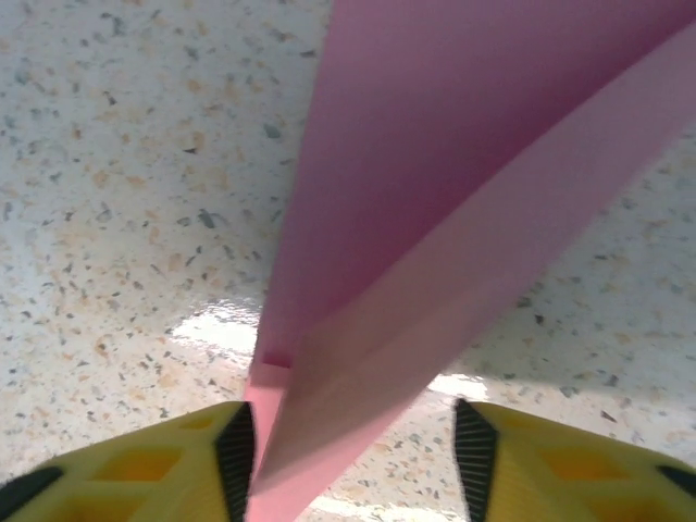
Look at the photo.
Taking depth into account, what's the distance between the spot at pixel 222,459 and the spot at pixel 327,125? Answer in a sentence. The distance separating the spot at pixel 222,459 and the spot at pixel 327,125 is roughly 6.9 cm.
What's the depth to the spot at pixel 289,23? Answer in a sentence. The spot at pixel 289,23 is at a depth of 8.7 cm.
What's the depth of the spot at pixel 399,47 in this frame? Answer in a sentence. From where the picture was taken, the spot at pixel 399,47 is about 8.5 cm away.
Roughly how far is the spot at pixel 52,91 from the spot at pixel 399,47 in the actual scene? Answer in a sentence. The spot at pixel 52,91 and the spot at pixel 399,47 are 8.0 cm apart.
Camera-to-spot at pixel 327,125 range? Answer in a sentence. The distance between the lens and the spot at pixel 327,125 is 9.2 cm.
